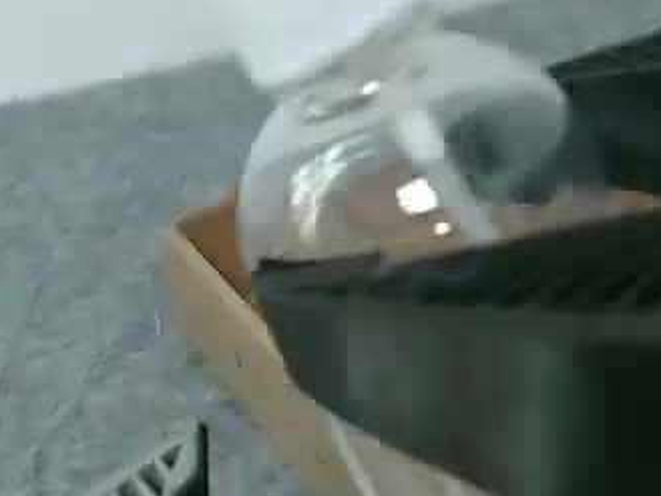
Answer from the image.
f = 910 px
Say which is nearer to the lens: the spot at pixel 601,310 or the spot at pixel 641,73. spot at pixel 601,310
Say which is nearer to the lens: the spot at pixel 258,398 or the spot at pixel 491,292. spot at pixel 491,292
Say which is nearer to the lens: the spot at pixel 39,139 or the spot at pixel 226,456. spot at pixel 226,456
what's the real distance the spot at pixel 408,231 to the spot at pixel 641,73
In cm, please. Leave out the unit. 3.6
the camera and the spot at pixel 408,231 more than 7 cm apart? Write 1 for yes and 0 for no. 1
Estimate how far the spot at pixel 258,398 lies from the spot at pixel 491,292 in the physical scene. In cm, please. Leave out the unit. 24.6
